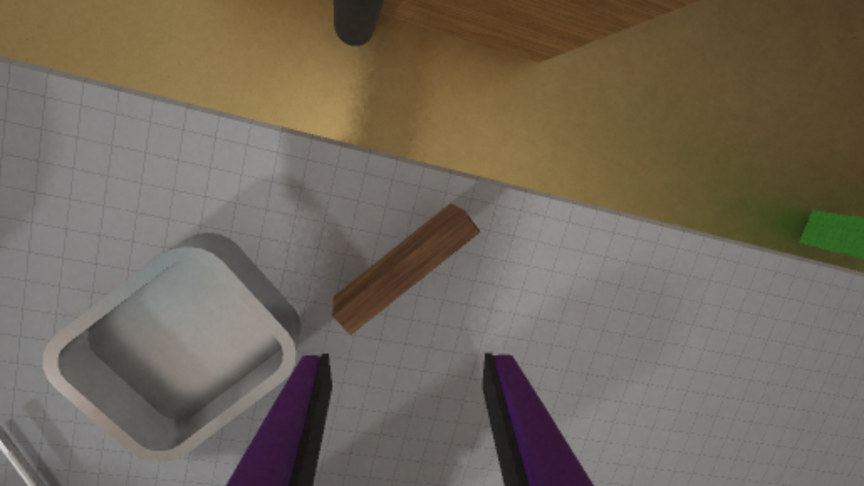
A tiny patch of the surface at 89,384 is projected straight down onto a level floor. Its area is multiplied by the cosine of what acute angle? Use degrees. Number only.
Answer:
90
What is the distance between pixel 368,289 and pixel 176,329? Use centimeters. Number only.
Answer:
7.9
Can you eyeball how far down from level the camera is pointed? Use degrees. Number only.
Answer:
71
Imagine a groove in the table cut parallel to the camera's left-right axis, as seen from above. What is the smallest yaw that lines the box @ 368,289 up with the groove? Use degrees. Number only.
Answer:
37
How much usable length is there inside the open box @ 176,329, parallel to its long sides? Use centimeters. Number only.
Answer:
6.4
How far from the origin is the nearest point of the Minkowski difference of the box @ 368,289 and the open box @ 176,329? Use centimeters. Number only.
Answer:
1.7
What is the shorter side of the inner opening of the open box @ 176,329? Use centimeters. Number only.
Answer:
5.4
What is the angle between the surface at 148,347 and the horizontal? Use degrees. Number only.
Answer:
0
